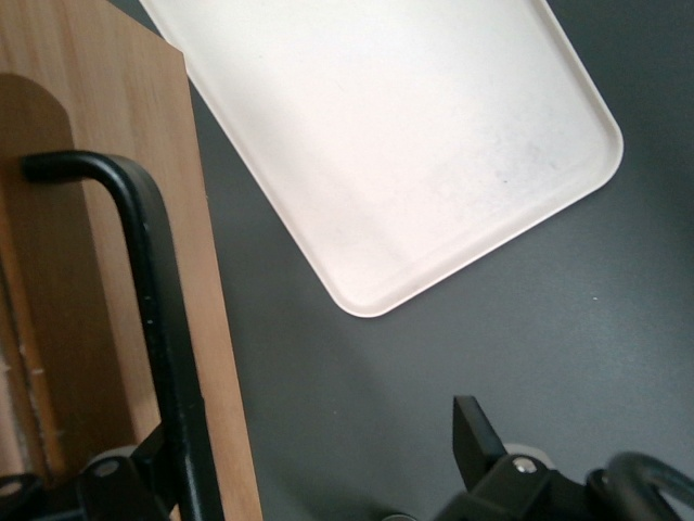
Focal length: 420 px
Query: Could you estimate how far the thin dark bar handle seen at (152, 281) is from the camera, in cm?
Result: About 10.6 cm.
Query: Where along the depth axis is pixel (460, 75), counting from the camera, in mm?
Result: 342 mm or so.
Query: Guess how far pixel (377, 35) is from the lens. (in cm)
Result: 34.4 cm.
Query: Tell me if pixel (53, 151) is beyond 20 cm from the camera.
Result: no
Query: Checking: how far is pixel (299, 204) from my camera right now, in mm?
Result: About 377 mm.
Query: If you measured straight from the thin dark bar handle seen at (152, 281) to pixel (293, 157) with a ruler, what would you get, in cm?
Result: Roughly 28.2 cm in a straight line.
